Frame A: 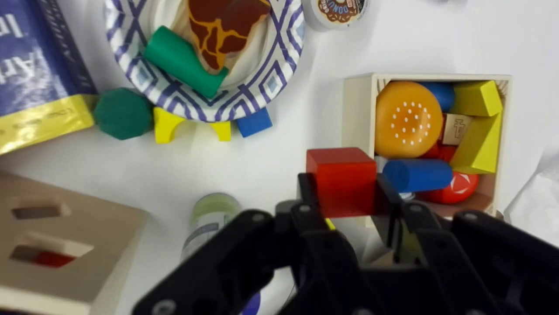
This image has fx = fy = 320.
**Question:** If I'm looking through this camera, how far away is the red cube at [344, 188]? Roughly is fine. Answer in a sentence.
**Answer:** The estimated depth of the red cube at [344, 188] from the camera is 157 millimetres.

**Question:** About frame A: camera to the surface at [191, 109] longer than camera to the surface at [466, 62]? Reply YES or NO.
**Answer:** NO

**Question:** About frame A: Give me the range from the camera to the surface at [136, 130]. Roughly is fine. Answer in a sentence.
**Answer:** The distance between the camera and the surface at [136, 130] comes out to 248 millimetres.

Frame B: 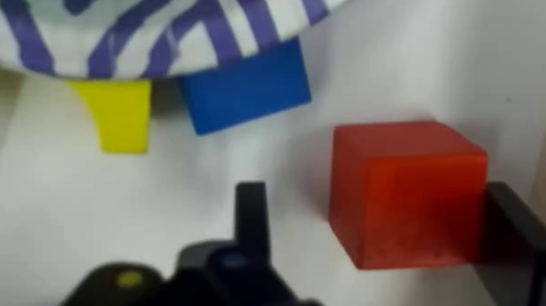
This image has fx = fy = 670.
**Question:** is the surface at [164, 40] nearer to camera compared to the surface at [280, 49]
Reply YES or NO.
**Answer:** YES

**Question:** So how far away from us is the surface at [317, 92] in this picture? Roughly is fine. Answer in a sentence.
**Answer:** The surface at [317, 92] has a depth from the camera of 180 millimetres.

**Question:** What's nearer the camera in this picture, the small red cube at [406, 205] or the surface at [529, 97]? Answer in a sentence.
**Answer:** Comparing how far the small red cube at [406, 205] and the surface at [529, 97] are from the camera, the nearer is the small red cube at [406, 205].

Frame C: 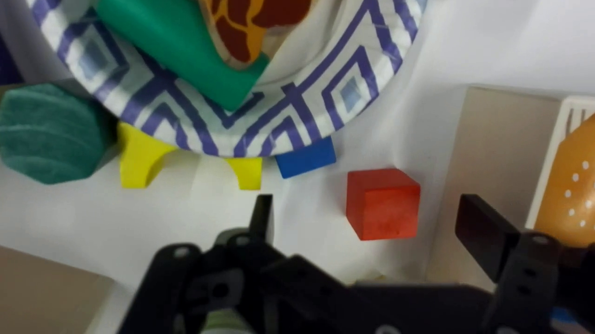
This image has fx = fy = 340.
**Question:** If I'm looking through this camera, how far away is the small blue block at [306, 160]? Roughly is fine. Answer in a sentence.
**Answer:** From the viewpoint of this photo, the small blue block at [306, 160] is 174 millimetres away.

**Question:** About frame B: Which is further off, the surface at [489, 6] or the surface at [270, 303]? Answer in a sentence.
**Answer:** Seen from the camera, of the surface at [489, 6] and the surface at [270, 303] the further one is the surface at [489, 6].

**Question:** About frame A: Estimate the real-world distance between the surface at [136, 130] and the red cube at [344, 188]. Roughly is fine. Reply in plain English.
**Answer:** Straight-line distance, the surface at [136, 130] to the red cube at [344, 188]: 173 millimetres.

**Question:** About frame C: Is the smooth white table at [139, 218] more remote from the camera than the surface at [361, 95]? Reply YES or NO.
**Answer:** YES

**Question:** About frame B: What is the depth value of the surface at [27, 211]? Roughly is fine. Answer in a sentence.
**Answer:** In camera coordinates, the surface at [27, 211] has a depth of 175 millimetres.

